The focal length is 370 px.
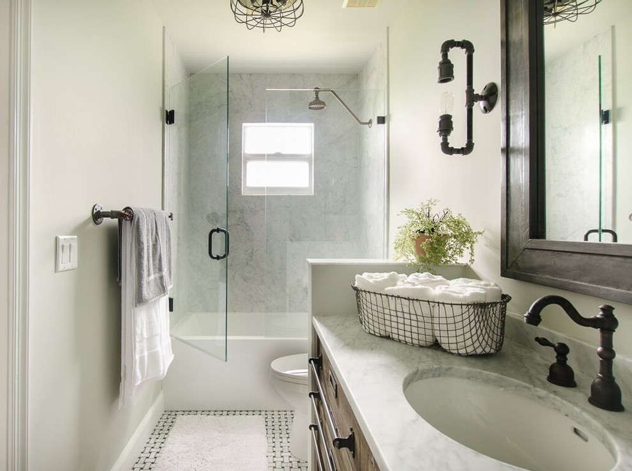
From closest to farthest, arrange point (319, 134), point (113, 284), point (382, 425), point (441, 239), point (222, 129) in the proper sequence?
1. point (382, 425)
2. point (441, 239)
3. point (113, 284)
4. point (222, 129)
5. point (319, 134)

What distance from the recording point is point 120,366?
1722 mm

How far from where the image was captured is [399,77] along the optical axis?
7.35ft

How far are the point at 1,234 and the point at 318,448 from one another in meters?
1.11

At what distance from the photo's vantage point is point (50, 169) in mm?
1192

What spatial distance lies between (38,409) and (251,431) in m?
1.27

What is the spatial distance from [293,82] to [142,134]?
160 cm

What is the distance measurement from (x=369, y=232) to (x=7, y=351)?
1936 mm

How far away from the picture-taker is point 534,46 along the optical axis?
1.00m

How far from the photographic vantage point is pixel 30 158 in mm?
1082

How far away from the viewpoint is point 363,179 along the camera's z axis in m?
2.50

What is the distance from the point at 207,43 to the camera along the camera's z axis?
105 inches

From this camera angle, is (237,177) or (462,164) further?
(237,177)

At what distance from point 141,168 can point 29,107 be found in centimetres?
99

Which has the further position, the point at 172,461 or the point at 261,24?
the point at 261,24

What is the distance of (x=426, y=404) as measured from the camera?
819 mm

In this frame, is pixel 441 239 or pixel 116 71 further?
pixel 116 71

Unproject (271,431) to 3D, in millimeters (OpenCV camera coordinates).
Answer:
(-261, 1153, 2160)

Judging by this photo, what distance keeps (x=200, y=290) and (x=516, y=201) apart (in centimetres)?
179

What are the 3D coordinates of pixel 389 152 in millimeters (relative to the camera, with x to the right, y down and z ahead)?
(481, -544, 2420)

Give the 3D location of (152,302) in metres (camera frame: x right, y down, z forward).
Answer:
(-0.76, 0.31, 1.71)

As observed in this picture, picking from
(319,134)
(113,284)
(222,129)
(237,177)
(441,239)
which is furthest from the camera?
(237,177)

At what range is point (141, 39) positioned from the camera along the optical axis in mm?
2020
